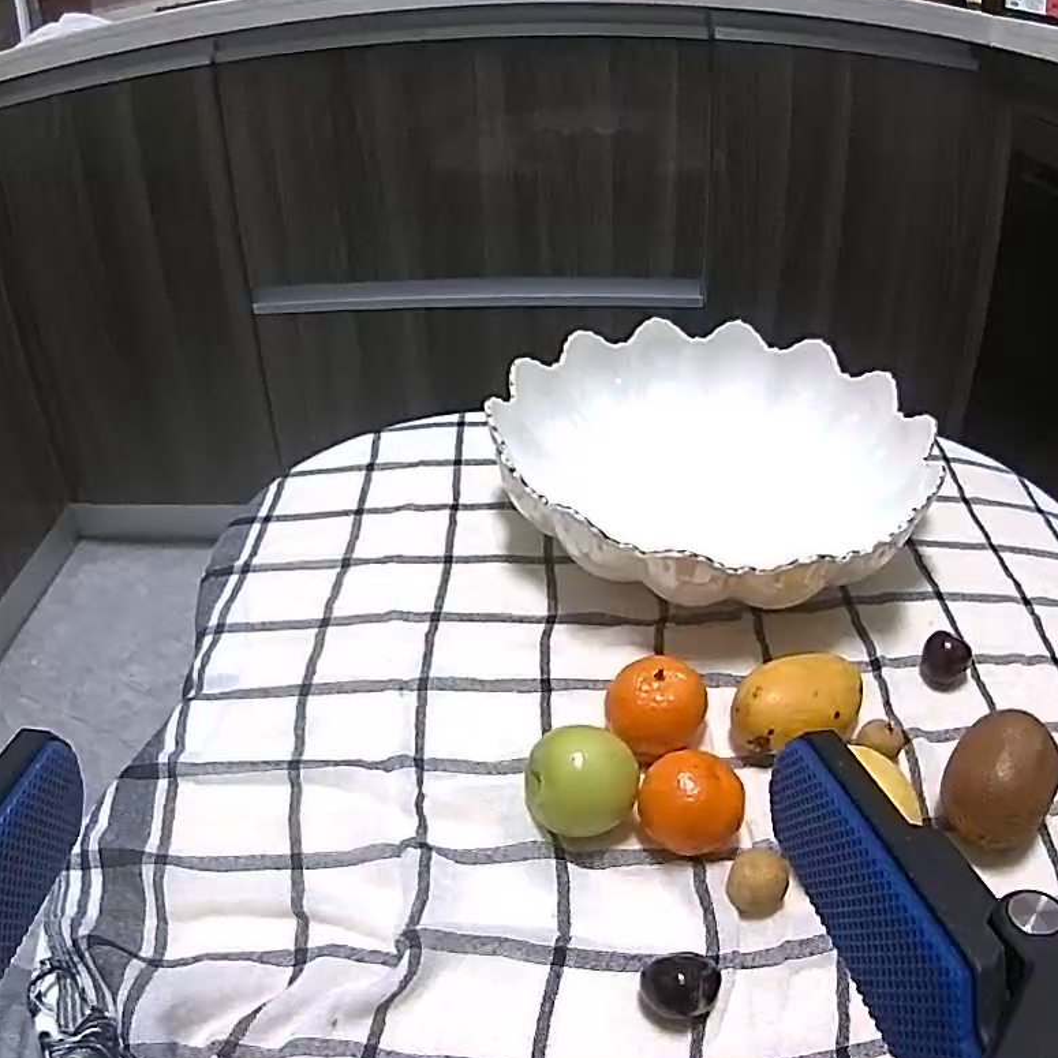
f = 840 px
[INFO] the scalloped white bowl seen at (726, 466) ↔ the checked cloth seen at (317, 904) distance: 0.399 metres
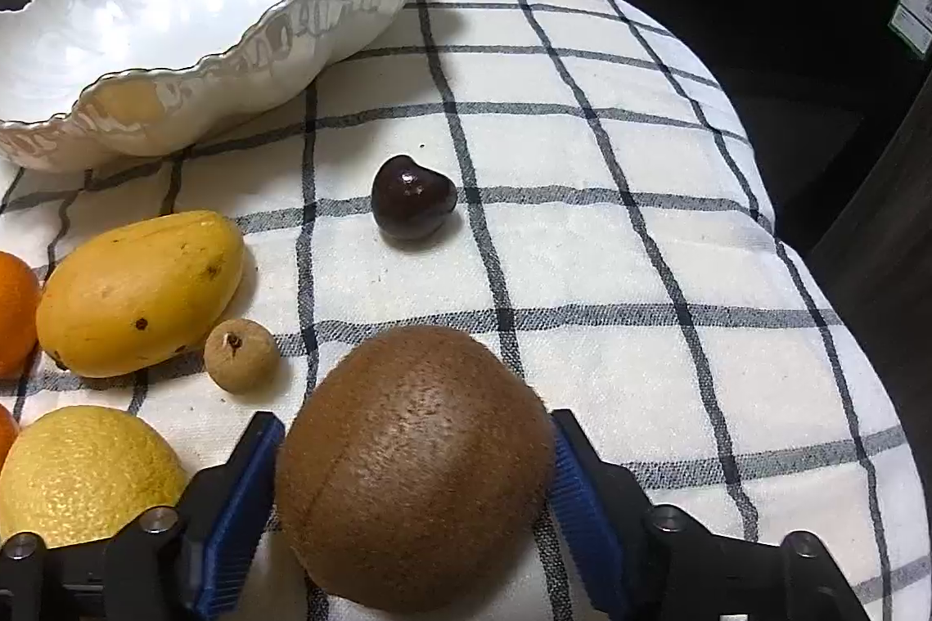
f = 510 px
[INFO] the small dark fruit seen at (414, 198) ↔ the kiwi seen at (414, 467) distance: 0.096 metres
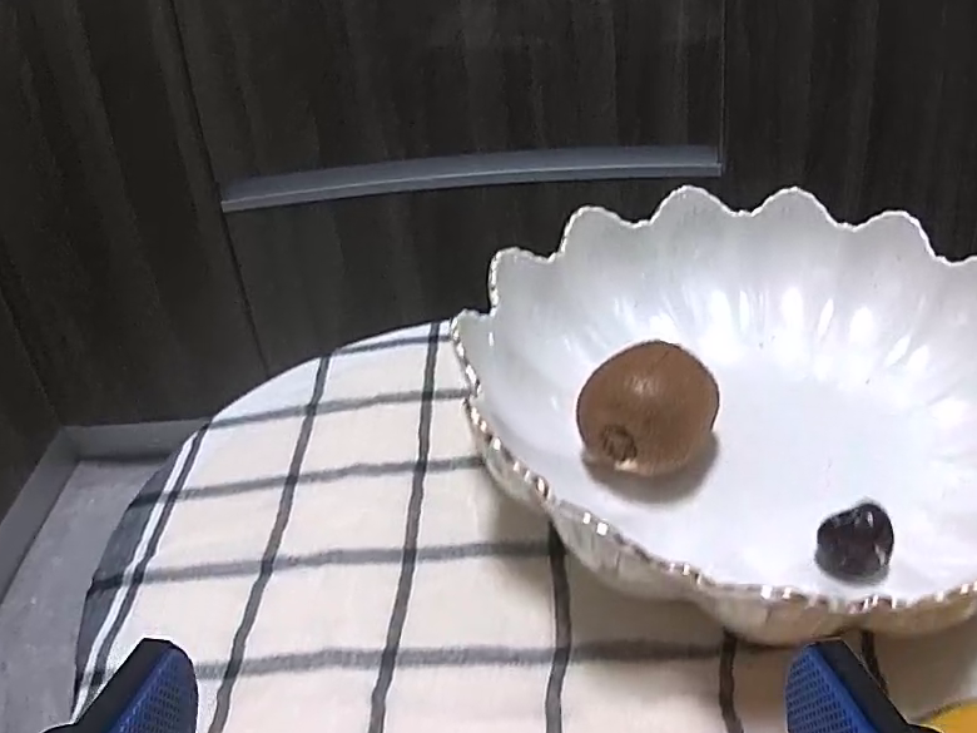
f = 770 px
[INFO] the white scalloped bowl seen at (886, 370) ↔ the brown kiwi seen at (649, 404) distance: 0.159 metres
